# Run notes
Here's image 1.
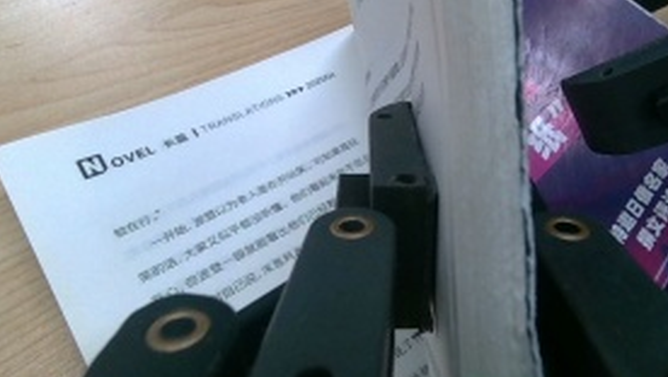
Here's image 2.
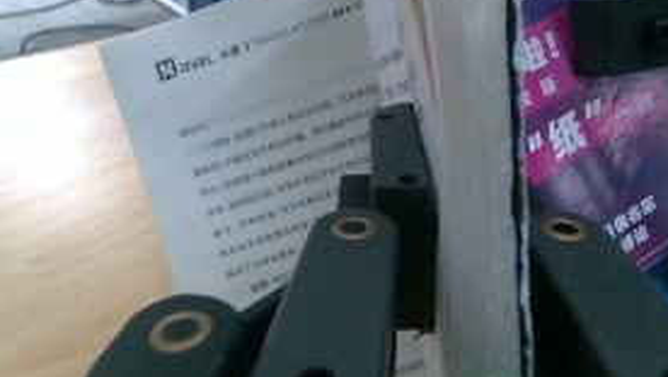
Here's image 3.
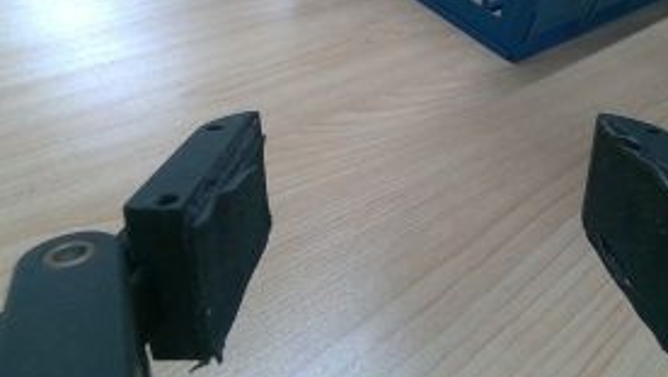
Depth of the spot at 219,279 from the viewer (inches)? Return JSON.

{"estimate_in": 3.3}

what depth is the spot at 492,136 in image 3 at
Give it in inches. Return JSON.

{"estimate_in": 11.5}

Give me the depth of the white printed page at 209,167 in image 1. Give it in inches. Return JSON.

{"estimate_in": 6.1}

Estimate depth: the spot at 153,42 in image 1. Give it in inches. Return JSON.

{"estimate_in": 7.3}

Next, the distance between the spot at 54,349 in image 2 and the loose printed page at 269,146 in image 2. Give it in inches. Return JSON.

{"estimate_in": 5.7}

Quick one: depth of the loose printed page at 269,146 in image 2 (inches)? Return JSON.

{"estimate_in": 6.5}

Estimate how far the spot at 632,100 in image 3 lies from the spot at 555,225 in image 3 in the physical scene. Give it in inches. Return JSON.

{"estimate_in": 5.8}

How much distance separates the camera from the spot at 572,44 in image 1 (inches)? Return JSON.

{"estimate_in": 6.0}

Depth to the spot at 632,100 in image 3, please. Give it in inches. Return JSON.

{"estimate_in": 13.1}

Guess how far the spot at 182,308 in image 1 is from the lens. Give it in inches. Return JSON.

{"estimate_in": 2.6}

